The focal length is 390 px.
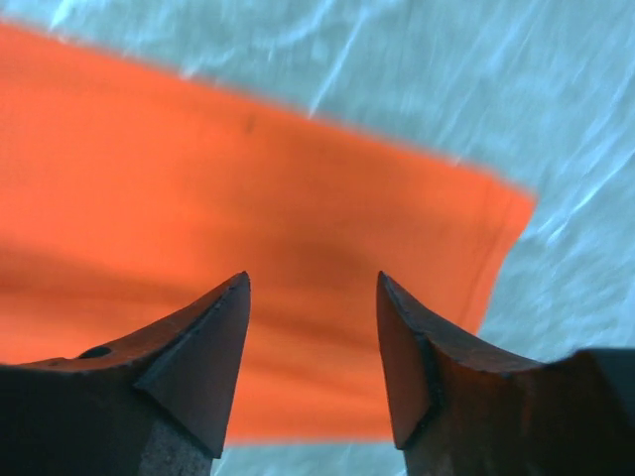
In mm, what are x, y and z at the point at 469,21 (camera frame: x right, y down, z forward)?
(83, -123, 221)

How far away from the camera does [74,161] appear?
6.29 inches

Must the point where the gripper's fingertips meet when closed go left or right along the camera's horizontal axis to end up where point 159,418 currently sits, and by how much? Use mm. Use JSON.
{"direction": "left", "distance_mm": 25}

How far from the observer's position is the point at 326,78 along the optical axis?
0.649 ft

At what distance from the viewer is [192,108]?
0.173 meters

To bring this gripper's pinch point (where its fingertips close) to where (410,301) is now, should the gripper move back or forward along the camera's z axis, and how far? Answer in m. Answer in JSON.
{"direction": "back", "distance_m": 0.037}

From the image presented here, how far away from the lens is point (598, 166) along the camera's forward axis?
0.979 feet

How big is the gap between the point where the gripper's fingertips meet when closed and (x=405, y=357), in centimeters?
6.3

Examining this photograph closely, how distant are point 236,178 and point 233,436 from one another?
0.509 feet

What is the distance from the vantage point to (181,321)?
0.096 m

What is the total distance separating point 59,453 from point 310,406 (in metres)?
0.214

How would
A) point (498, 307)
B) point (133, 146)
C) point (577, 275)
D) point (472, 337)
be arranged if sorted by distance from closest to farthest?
point (472, 337) → point (133, 146) → point (498, 307) → point (577, 275)

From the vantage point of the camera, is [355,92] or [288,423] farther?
[288,423]

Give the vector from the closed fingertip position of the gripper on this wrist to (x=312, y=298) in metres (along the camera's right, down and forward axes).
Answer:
(-0.002, 0.017, 0.073)

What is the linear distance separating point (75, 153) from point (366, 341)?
18.4 cm

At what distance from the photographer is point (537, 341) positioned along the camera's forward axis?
0.327m

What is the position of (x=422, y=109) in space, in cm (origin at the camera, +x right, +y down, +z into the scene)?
(5.6, -7.3, 22.4)

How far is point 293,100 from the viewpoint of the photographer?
19.4 centimetres

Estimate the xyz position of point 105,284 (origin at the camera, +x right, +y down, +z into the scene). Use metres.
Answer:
(-0.101, 0.022, 0.178)

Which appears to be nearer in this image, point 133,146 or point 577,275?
point 133,146

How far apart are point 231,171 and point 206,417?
11.9cm

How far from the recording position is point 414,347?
8.3 centimetres

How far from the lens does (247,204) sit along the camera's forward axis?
19.3 centimetres

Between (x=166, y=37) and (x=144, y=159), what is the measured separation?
5.3cm

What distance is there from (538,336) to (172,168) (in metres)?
0.313

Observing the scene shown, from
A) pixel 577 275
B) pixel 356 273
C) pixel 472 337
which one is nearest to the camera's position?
pixel 472 337

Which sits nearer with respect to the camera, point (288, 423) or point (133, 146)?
point (133, 146)
